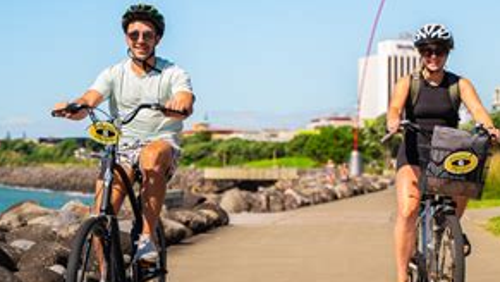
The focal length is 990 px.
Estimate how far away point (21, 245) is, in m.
9.703
